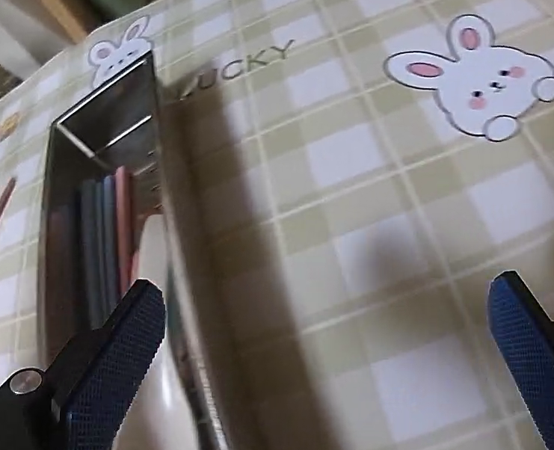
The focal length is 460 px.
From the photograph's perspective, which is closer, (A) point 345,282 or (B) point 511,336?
(B) point 511,336

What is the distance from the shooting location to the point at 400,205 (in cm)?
20.8

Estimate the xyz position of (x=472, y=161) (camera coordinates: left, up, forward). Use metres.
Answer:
(-0.092, 0.028, 0.203)

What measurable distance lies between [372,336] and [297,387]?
0.124 feet

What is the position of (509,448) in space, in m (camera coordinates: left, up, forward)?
(-0.081, -0.085, 0.139)

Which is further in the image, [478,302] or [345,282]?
[345,282]

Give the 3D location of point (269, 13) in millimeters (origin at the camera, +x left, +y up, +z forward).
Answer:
(8, 164, 334)

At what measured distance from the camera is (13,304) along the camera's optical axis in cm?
28.7

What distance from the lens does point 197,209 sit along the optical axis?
0.251 metres

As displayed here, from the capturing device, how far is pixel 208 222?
0.247m

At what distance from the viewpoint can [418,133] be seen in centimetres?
22.3

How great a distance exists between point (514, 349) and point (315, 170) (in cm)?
15.9

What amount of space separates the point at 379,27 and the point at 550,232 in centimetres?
17.7

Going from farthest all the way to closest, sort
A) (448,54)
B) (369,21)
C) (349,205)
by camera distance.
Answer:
1. (369,21)
2. (448,54)
3. (349,205)

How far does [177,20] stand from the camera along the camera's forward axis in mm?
390

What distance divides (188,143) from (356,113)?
0.110 metres

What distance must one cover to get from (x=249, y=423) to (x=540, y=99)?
0.205m

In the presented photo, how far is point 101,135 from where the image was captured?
319 millimetres

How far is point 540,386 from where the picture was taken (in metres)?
0.078

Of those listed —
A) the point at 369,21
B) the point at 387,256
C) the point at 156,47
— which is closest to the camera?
the point at 387,256

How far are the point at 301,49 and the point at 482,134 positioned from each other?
0.142 meters

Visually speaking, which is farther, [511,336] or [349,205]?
[349,205]

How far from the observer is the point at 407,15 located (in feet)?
0.891
